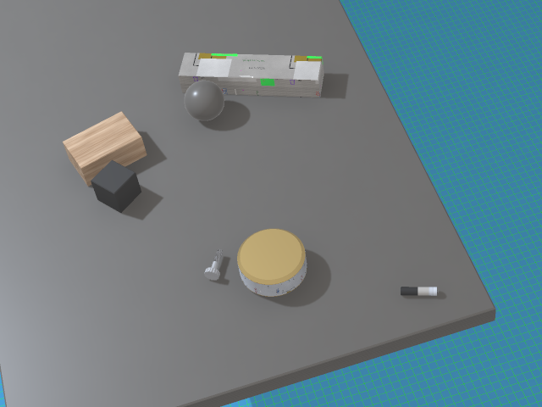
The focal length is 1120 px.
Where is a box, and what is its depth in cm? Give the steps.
Pixel: (255, 74)
Endpoints: (179, 72), (323, 76)
Apparent span = √((323 − 179)² + (76 − 72)²) = 144 px
Actual span ≈ 20.5 cm
Depth = focal length × actual span ÷ apparent span = 1120 × 20.5 ÷ 144 = 159.4 cm
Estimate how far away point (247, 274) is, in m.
1.37
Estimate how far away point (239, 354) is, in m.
1.34
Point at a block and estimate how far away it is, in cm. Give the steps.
Pixel: (116, 186)
Endpoints: (101, 170), (131, 201)
Apparent span = √((131 − 101)² + (201 − 170)²) = 43 px
Actual span ≈ 5.7 cm
Depth = focal length × actual span ÷ apparent span = 1120 × 5.7 ÷ 43 = 148.5 cm
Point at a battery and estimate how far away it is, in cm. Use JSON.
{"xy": [418, 291], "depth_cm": 135.2}
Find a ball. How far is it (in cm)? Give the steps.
Pixel: (204, 100)
Endpoints: (204, 80), (204, 120)
Apparent span = 120 − 80 = 40 px
Actual span ≈ 5.5 cm
Depth = focal length × actual span ÷ apparent span = 1120 × 5.5 ÷ 40 = 154.0 cm
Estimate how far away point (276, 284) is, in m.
1.36
